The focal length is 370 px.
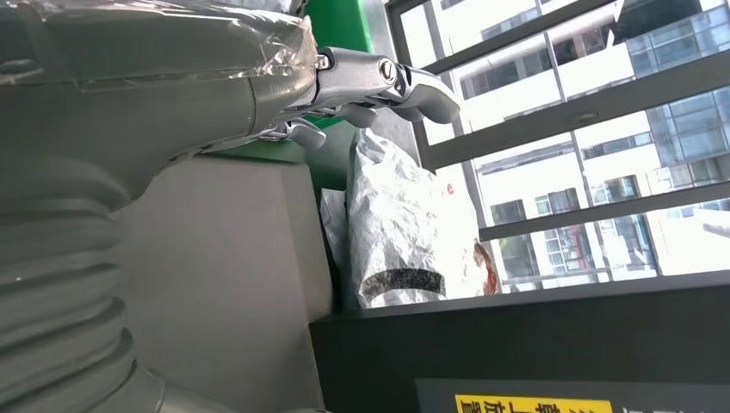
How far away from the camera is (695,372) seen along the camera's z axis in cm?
19.7

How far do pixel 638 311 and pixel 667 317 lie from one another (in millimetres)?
13

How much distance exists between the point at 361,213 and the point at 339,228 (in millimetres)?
39

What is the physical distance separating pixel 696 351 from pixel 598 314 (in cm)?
4.6

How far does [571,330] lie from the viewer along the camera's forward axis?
0.227 m

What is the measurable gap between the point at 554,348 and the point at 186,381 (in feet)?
0.759

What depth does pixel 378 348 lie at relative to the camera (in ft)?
0.987

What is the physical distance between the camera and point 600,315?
0.219 metres

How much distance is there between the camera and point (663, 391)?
20.4cm

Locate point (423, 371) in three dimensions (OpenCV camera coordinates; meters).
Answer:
(0.044, 0.123, 0.280)

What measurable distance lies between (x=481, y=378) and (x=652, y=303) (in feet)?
0.378

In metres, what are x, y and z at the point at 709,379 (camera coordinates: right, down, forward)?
(0.181, 0.091, 0.194)

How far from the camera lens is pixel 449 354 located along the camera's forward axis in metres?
0.269

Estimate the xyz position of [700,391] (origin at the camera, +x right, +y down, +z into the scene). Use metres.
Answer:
(0.178, 0.098, 0.196)

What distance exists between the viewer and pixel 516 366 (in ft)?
0.801

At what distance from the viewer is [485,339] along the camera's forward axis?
10.04 inches

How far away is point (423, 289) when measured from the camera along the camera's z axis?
410 mm

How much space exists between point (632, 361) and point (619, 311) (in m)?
0.029
